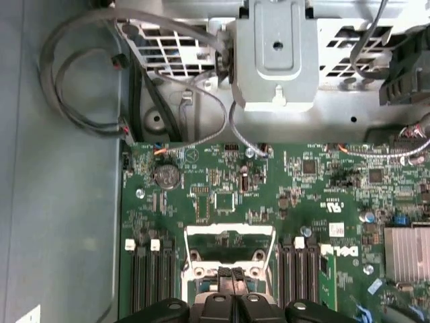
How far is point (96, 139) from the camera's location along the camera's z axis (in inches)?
7.42

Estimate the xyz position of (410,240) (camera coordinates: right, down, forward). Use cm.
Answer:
(16.0, 6.1, 21.5)

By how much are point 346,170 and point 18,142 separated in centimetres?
23.1

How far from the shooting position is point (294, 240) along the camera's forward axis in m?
0.212

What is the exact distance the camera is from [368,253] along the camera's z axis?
0.738ft

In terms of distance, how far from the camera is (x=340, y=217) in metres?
0.227

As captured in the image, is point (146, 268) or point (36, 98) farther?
point (146, 268)

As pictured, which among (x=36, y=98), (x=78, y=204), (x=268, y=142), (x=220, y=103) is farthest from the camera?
(x=268, y=142)

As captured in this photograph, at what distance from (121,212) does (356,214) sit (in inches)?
7.96

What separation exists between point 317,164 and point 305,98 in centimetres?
9.5

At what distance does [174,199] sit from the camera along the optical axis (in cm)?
22.9

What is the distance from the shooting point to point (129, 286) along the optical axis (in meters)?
0.222

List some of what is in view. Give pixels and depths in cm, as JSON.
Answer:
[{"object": "grey metal bracket", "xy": [276, 53], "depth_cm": 15.4}, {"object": "finned heat sink", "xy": [405, 252], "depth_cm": 21.4}, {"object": "cpu cover", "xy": [229, 231], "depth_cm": 22.6}]

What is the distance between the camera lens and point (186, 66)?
22.4 cm

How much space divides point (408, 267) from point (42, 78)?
285mm

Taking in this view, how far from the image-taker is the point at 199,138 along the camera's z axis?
9.78 inches

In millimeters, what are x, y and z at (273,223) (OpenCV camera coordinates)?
(50, 50, 227)

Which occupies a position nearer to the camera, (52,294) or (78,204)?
(52,294)
